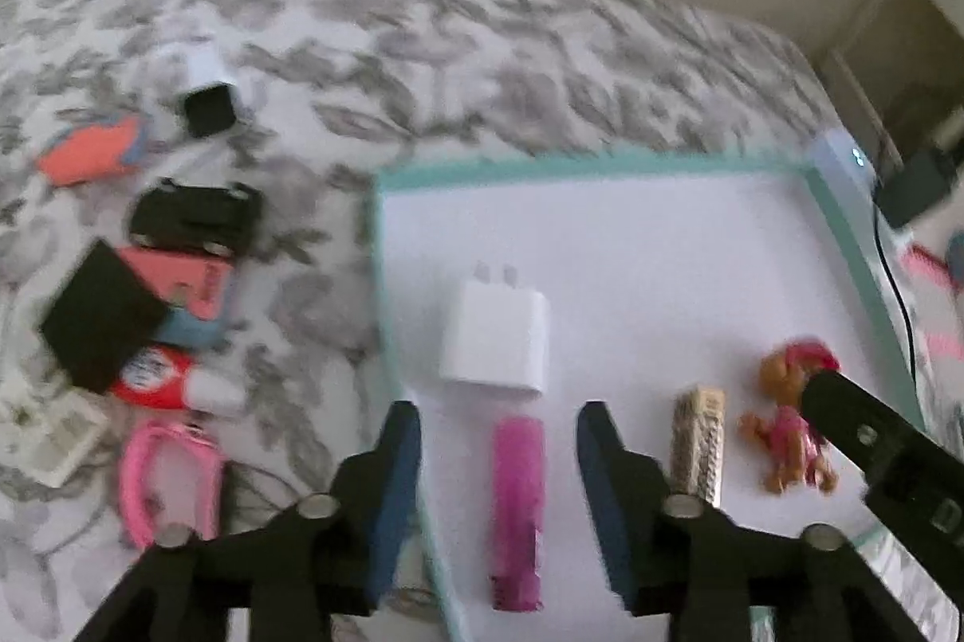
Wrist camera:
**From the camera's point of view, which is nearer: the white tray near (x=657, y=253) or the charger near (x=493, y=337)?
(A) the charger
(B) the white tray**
(A) the charger

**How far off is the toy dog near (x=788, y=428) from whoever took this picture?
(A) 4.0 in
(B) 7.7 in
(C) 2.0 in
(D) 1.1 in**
(B) 7.7 in

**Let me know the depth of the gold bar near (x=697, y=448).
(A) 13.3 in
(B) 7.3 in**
(B) 7.3 in

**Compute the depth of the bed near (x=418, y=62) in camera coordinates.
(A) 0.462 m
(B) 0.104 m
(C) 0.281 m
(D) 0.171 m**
(C) 0.281 m

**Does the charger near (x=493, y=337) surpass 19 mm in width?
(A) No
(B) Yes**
(B) Yes

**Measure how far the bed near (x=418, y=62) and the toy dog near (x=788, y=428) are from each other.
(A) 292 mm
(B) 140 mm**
(A) 292 mm

